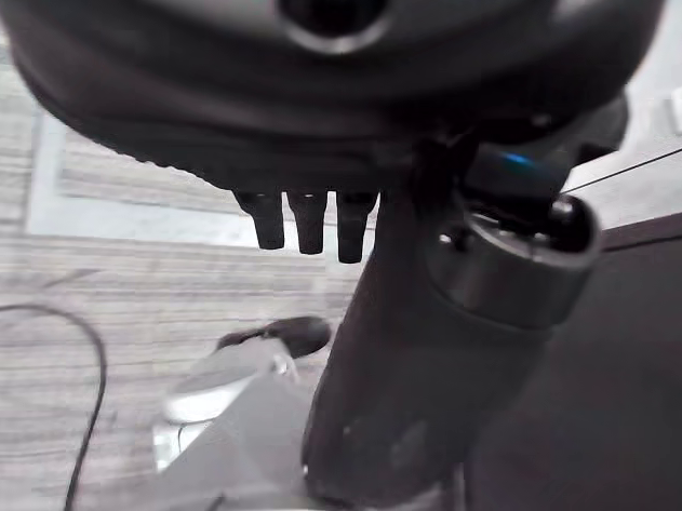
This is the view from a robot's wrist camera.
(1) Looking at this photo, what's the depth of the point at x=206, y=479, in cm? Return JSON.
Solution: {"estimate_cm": 16.2}
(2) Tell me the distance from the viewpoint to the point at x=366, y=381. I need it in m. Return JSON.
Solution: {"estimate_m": 0.080}
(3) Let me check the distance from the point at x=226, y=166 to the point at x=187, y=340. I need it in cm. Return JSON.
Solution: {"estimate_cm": 57.8}
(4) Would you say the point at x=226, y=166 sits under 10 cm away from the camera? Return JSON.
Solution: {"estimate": true}
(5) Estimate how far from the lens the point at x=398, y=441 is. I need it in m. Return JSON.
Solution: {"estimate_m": 0.089}
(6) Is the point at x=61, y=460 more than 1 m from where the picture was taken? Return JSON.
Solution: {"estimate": false}
